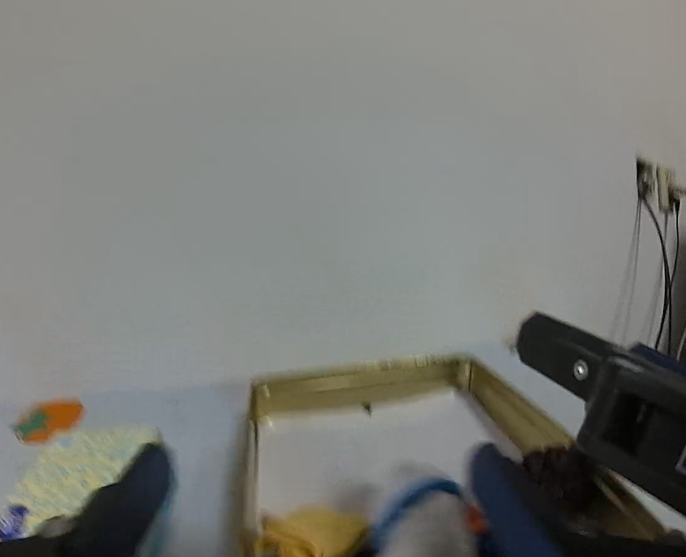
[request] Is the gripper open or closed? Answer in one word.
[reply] Open
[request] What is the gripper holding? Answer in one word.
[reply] Nothing
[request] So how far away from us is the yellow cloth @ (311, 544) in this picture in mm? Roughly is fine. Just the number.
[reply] 133
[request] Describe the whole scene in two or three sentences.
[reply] A shallow, gold-edged tray with a pale base sits on a light surface against a plain wall, with a yellow cloth-like item and a few other things in it. To the left are a pale yellow patterned item and a small orange and green object. Dark gripper parts show along the bottom, a black device is at the right, and cables hang from a wall socket.
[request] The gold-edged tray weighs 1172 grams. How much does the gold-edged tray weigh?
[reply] 1172 grams
